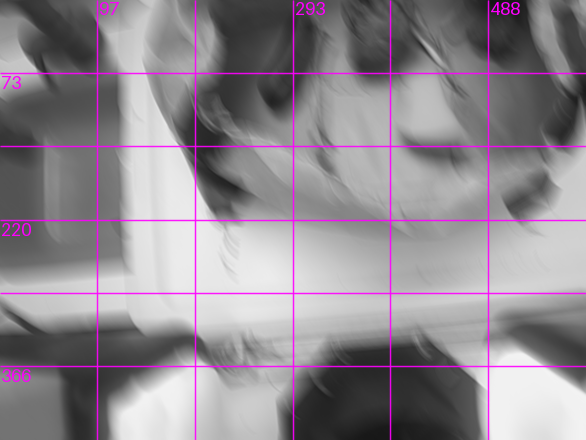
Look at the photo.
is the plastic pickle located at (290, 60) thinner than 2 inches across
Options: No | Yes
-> Yes
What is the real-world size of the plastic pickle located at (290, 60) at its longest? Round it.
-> 3 inches
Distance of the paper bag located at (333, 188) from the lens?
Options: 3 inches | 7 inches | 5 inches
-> 7 inches
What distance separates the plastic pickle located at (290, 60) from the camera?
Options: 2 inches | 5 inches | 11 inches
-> 11 inches
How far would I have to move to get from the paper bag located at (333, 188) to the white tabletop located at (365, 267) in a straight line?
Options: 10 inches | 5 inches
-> 5 inches
